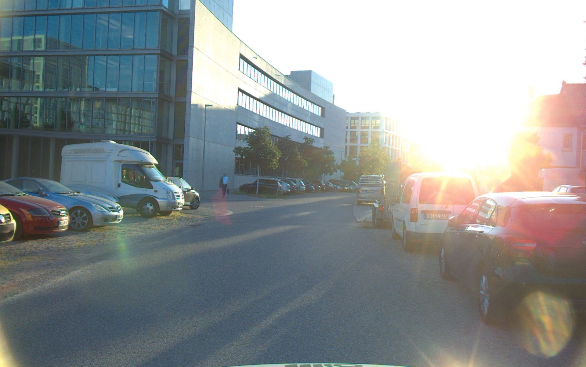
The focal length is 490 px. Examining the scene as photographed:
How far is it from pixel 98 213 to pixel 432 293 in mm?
9785

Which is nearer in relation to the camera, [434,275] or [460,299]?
[460,299]

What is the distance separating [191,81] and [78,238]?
95.9 ft

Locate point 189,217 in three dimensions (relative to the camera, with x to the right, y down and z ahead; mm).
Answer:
(-4458, 1453, 20231)

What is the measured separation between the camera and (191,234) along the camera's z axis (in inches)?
575

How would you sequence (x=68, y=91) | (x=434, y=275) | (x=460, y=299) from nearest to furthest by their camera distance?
1. (x=460, y=299)
2. (x=434, y=275)
3. (x=68, y=91)

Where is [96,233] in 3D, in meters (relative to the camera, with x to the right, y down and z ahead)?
(-5.52, 1.38, 13.52)

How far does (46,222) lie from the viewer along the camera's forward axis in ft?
36.5

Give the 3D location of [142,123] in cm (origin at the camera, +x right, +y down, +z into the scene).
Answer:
(-1303, -454, 4141)

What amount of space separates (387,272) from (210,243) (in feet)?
17.6

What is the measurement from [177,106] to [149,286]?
37.4m

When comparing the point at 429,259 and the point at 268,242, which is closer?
the point at 429,259

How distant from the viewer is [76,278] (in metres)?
7.72

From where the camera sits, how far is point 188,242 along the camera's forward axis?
12.7 m

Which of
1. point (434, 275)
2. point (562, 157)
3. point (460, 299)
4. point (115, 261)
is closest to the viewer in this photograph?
point (460, 299)

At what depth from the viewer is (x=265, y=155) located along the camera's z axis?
4151 centimetres

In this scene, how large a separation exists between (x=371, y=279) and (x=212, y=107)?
1517 inches

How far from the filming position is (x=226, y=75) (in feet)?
158

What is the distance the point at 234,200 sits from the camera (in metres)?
35.5

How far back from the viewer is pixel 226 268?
8.97m

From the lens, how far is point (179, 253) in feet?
34.8

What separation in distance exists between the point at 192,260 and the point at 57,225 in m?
3.92

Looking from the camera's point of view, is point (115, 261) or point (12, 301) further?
point (115, 261)
